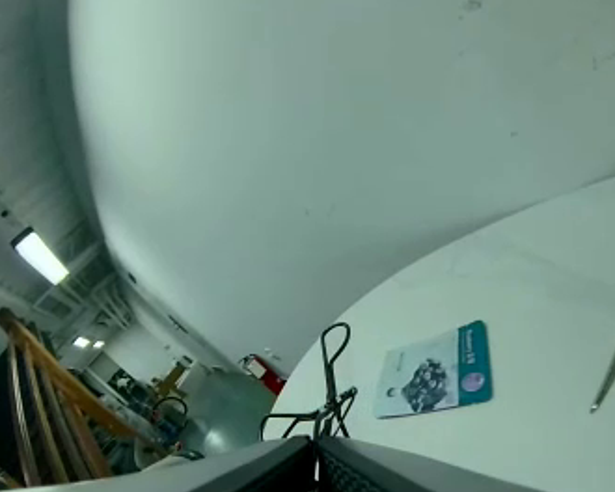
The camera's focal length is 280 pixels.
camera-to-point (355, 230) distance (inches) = 27.3
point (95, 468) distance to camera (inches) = 46.2
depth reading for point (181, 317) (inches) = 109.5
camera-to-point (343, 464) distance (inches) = 2.9
